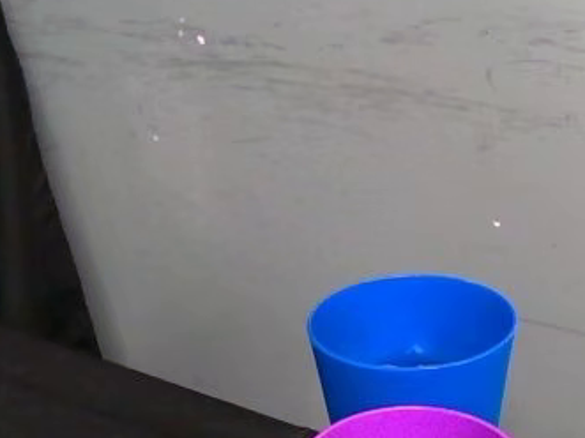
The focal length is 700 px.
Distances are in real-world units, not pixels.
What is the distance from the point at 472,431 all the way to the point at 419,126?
0.488 meters

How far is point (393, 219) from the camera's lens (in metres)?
0.663

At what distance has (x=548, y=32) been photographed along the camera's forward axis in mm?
520

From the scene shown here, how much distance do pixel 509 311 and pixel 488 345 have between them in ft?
0.054

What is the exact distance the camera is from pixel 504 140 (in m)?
0.570

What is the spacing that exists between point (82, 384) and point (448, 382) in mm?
370

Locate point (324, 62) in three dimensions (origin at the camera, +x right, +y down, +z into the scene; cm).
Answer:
(3.0, -14.3, 64.7)

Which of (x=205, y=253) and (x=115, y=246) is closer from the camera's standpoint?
(x=205, y=253)

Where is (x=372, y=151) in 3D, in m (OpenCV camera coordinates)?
(0.075, -0.063, 0.649)

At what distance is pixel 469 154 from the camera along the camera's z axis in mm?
593

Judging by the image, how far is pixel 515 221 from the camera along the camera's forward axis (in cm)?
58.9

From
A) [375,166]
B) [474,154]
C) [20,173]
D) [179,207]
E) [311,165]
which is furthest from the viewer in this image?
[20,173]

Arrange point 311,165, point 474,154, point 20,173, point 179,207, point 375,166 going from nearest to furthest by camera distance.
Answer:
point 474,154 → point 375,166 → point 311,165 → point 179,207 → point 20,173

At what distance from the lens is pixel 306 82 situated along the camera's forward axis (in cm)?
66.5

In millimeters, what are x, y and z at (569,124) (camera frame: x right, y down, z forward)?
(218, -75, 533)

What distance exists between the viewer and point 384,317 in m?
0.227

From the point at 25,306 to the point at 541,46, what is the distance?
708 mm

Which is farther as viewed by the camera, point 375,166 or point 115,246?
point 115,246

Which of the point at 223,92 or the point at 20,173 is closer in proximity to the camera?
the point at 223,92

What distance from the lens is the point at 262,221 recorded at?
2.506 ft

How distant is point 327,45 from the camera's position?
63.7 centimetres

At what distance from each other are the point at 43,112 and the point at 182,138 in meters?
0.233

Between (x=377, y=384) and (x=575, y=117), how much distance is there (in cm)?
41.6
